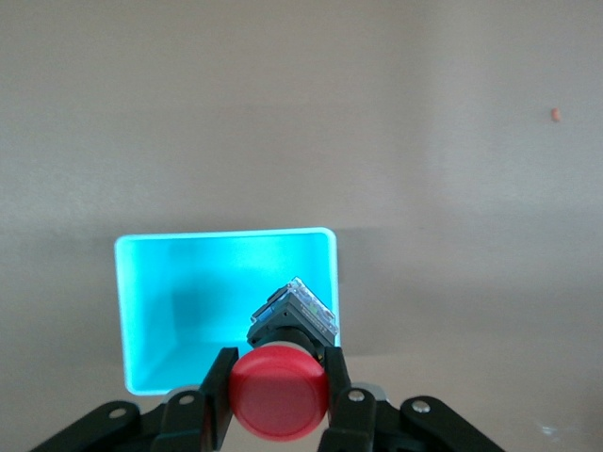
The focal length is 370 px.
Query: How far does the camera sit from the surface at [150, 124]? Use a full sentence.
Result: The depth at the surface at [150, 124] is 0.302 metres.
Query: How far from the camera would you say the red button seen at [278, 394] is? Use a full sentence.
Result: From the viewpoint of this photo, the red button seen at [278, 394] is 0.129 metres away.
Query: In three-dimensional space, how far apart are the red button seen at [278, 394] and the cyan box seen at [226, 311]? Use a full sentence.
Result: Measured in 3D, the distance from the red button seen at [278, 394] to the cyan box seen at [226, 311] is 0.194 metres.
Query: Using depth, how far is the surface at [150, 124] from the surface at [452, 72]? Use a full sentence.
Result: The surface at [150, 124] and the surface at [452, 72] sit about 0.255 metres from each other.
